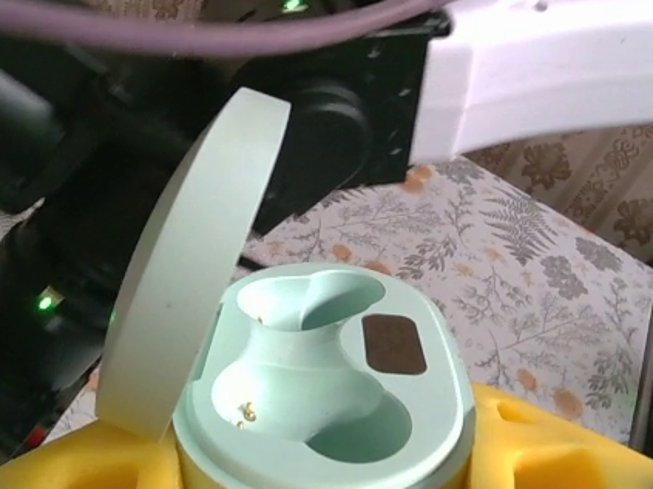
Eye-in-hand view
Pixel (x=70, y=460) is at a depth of 0.070 m.
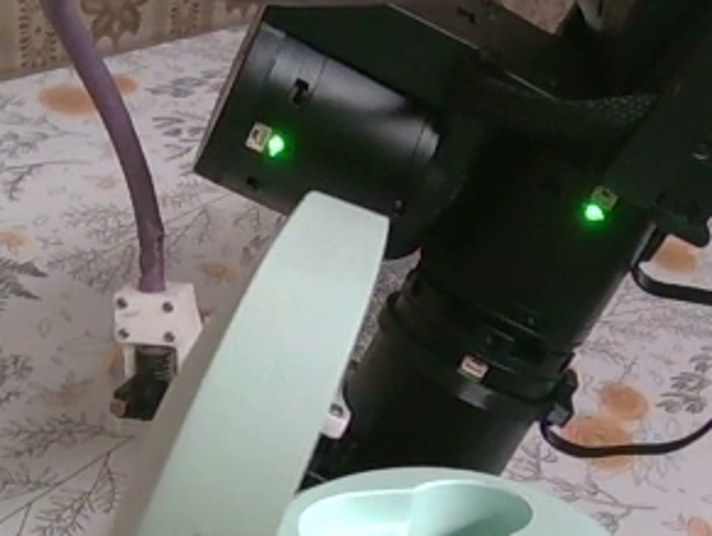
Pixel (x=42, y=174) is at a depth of 0.570 m.
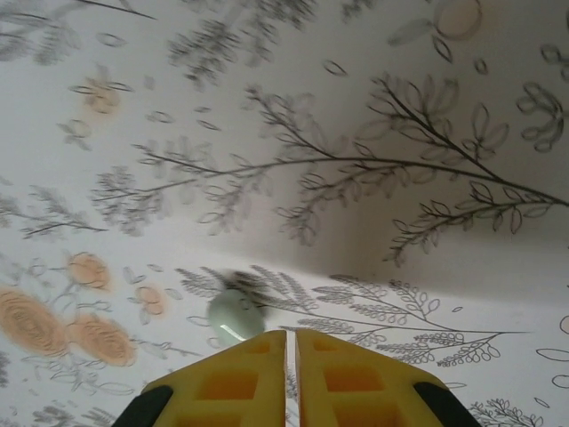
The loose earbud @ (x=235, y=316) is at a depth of 0.115 m.
